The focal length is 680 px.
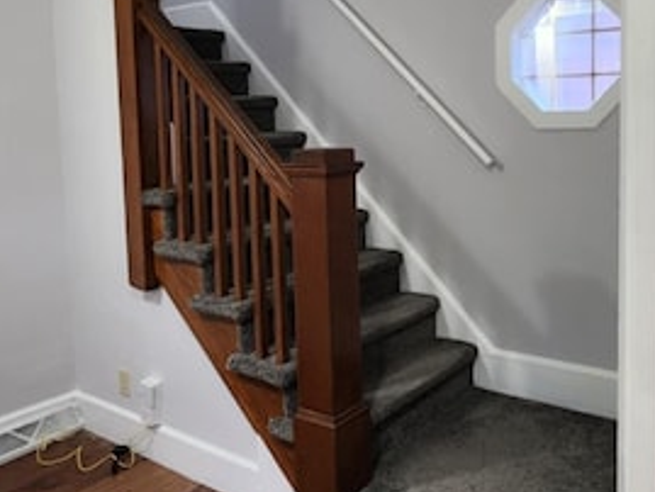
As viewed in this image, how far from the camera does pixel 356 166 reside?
200 centimetres

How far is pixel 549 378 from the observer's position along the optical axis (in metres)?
2.58

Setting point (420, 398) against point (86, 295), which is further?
point (86, 295)

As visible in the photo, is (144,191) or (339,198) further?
(144,191)

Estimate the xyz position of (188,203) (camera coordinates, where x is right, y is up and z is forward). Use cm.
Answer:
(-48, 17, 258)

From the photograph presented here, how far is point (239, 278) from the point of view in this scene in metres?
2.35

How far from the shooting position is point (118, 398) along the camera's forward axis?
117 inches

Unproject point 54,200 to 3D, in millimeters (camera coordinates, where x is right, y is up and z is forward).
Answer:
(-1104, 208, 3027)

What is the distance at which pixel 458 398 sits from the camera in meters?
2.66

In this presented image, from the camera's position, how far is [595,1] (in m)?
2.22

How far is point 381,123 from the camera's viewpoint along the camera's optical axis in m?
2.92

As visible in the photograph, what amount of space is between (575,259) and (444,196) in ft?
1.98

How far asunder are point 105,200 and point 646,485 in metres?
2.19

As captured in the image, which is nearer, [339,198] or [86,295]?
[339,198]

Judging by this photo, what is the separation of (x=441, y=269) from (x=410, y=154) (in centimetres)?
50

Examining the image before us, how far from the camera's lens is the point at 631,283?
4.80 feet

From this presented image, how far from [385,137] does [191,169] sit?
864 mm

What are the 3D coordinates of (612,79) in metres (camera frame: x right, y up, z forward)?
(1.00, 0.58, 2.21)

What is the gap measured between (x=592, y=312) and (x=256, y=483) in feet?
4.31

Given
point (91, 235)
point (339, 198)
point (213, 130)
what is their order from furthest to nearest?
point (91, 235) → point (213, 130) → point (339, 198)

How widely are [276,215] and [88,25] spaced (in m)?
1.21

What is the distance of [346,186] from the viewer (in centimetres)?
200

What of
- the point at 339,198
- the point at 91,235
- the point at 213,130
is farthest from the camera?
the point at 91,235
